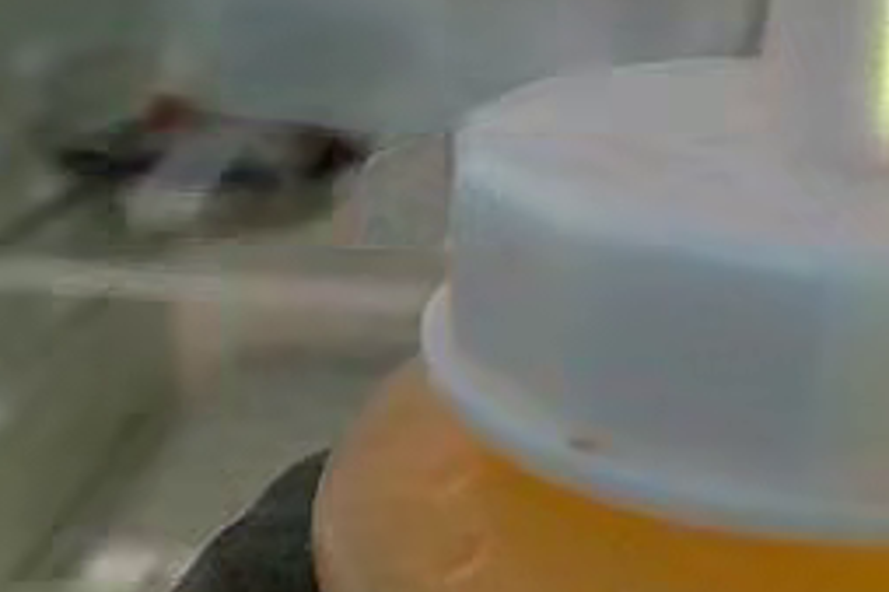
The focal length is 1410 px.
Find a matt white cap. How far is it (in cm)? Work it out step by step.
Pixel: (712, 324)
Opposite edges: (801, 538), (832, 161)
Span in the image = sqrt((832 - 801)^2 + (538 - 161)^2) = 378 px
True span ≈ 1.6 cm
Depth = focal length * true span / span in the image = 1410 * 1.6 / 378 = 6.0 cm
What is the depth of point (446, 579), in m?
0.061
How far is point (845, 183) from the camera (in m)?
0.060
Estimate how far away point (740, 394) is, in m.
0.056
